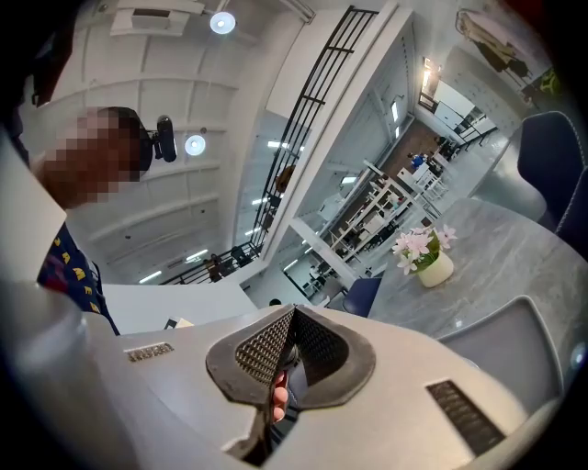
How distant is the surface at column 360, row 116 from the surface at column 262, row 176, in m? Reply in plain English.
Best guess: 4.46 m.
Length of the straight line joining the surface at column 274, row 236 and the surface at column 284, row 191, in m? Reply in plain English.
Approximately 1.38 m.
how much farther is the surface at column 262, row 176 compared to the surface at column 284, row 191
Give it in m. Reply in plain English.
Approximately 1.87 m.
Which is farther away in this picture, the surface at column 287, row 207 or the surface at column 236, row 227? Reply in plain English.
The surface at column 236, row 227 is further away.
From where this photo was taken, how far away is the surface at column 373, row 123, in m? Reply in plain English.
It's about 2.80 m away.
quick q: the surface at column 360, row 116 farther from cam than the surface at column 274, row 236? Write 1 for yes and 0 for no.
0
